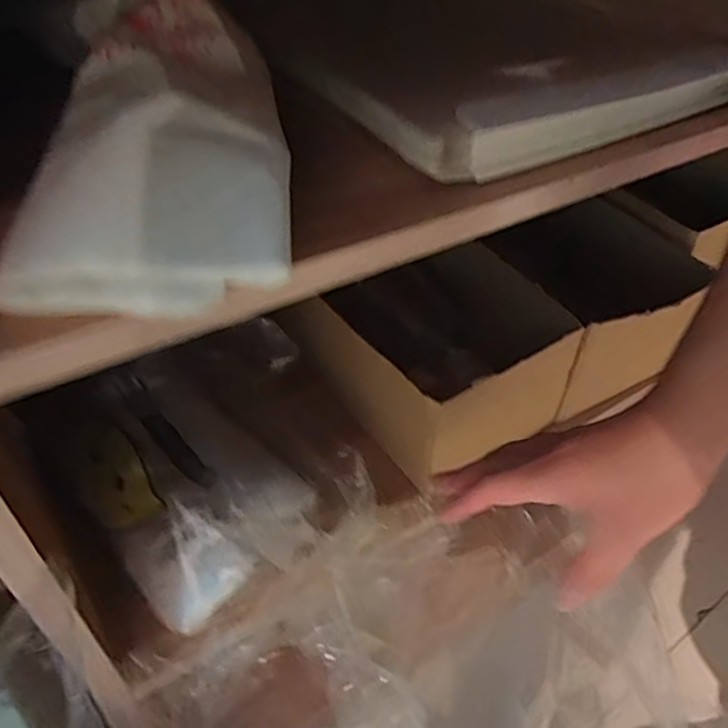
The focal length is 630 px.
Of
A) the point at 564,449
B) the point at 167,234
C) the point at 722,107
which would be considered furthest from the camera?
the point at 722,107

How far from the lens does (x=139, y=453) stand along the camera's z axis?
0.442 metres

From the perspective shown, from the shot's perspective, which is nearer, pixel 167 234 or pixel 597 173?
pixel 167 234

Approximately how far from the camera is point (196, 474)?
40.8cm

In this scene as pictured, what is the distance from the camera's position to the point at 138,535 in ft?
1.386

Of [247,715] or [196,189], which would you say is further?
[247,715]

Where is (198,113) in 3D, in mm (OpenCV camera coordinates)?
(-65, -99, 259)

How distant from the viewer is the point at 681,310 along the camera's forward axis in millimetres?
544

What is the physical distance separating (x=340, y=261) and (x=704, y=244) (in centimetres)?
47.2

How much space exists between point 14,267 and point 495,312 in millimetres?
467

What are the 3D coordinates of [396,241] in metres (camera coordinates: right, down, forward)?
(0.015, -0.053, 0.278)

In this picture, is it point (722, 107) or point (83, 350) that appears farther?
point (722, 107)

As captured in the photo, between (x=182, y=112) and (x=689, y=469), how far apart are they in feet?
0.905

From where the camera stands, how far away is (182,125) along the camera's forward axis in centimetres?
25.2

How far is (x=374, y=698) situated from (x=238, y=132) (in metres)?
0.382

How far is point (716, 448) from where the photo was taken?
29.3 centimetres

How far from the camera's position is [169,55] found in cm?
27.7

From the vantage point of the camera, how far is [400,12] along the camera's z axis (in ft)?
2.854

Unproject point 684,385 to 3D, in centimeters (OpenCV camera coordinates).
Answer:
(15.8, 1.1, 30.2)

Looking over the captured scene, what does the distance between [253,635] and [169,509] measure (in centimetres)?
10.1

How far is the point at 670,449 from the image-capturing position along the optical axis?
11.74 inches

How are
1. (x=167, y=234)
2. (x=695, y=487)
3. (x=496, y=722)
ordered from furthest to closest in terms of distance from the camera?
(x=496, y=722)
(x=695, y=487)
(x=167, y=234)

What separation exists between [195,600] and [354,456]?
0.140 meters
